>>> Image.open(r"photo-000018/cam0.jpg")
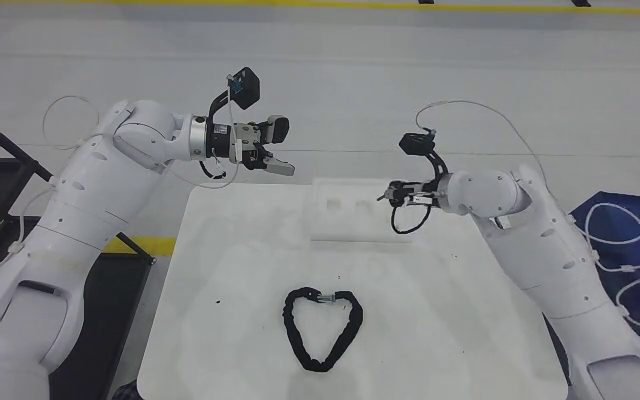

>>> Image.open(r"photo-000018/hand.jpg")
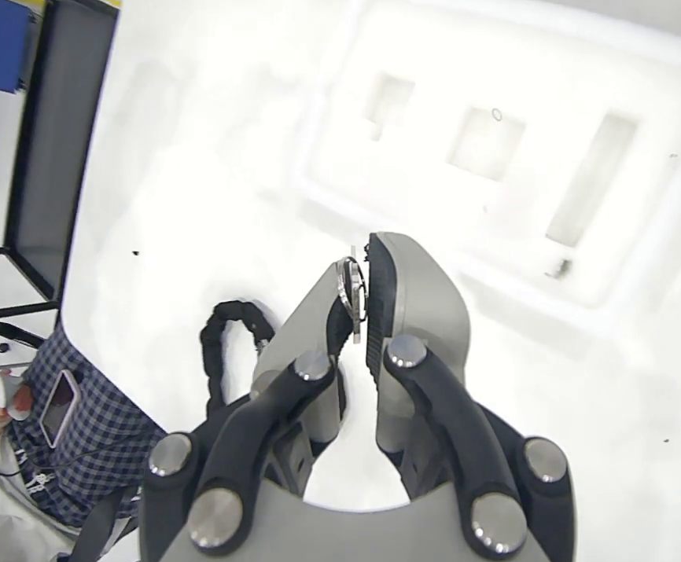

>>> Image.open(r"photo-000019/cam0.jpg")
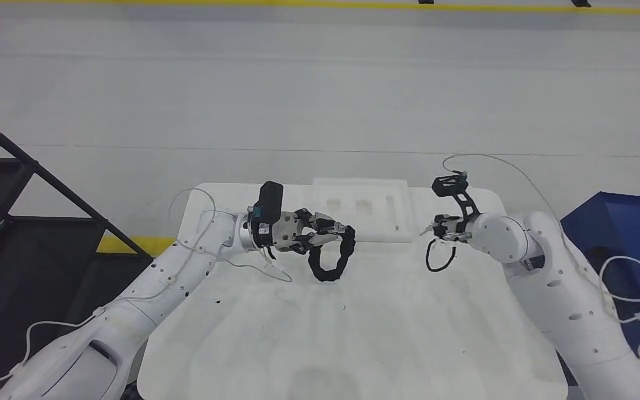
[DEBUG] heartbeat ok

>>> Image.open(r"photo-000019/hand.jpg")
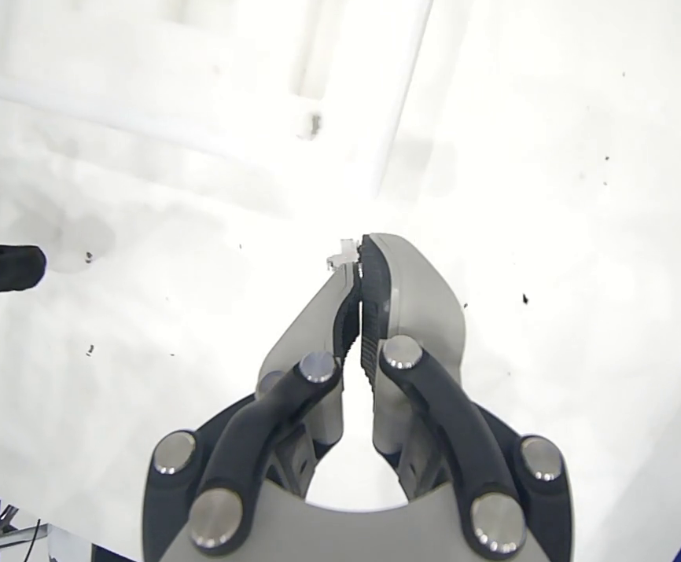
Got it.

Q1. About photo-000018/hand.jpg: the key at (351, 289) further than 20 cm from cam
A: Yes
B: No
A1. B

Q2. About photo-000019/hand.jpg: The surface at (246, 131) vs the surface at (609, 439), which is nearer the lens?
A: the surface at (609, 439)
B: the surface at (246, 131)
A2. B

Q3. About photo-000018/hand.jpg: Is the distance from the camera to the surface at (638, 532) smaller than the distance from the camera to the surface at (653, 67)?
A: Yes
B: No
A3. B

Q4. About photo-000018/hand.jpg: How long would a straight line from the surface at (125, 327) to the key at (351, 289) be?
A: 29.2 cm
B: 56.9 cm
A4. B

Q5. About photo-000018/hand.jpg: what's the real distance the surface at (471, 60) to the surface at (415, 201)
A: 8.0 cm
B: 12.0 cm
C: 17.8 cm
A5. B

